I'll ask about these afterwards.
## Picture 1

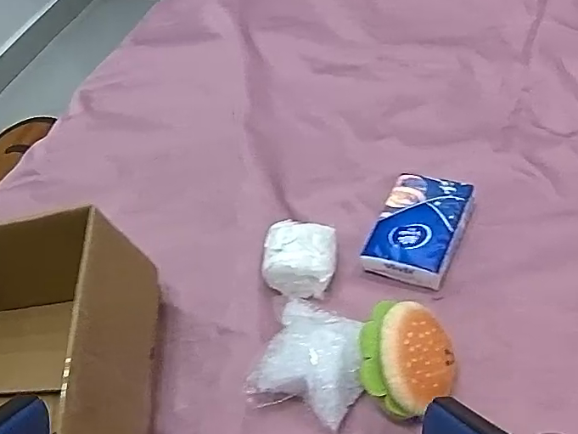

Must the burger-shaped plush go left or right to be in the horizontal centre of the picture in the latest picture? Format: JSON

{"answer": "left"}

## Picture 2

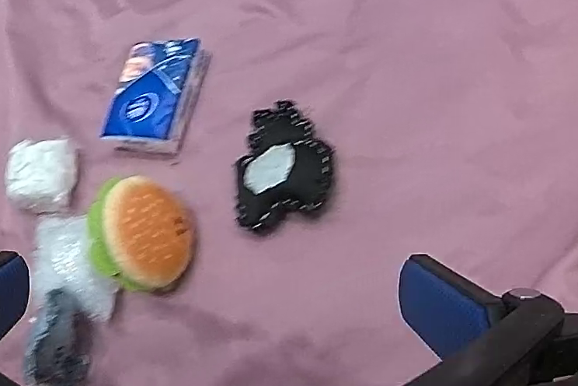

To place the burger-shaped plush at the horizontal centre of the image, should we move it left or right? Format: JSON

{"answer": "right"}

